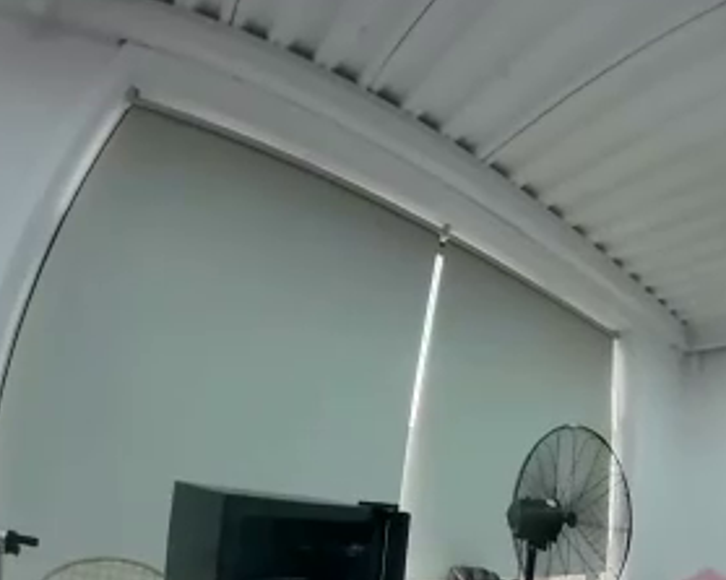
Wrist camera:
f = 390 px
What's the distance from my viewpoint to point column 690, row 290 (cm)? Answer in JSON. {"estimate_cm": 249.8}
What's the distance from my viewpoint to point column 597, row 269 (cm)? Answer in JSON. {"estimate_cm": 252.7}
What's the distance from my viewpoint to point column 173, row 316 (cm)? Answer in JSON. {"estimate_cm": 174.1}
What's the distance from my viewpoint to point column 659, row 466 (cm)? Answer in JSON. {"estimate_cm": 229.3}
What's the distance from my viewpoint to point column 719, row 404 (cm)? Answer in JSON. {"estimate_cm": 239.3}
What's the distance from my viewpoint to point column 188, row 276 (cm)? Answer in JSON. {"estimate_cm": 182.0}
